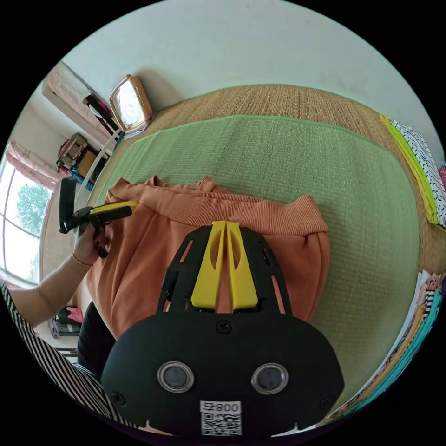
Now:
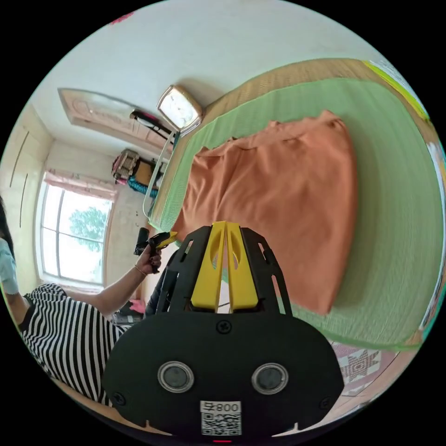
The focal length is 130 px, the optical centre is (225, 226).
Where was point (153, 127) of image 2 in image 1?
[101, 118]
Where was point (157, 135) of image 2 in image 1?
[104, 128]
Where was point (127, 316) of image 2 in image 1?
[67, 324]
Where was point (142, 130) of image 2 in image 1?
[94, 118]
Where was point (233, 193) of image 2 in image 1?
[128, 299]
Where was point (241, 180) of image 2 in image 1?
[138, 280]
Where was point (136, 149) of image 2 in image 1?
[86, 135]
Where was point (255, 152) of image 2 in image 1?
[166, 231]
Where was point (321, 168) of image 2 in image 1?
hidden
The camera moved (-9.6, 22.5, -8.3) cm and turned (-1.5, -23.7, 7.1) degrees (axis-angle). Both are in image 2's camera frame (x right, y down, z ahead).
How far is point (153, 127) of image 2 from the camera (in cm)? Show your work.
In image 1: (101, 118)
Lens distortion: too large to triangulate
Depth ≈ 101.0 cm
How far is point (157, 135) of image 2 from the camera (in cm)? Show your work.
In image 1: (104, 128)
Lens distortion: too large to triangulate
Depth ≈ 137.1 cm
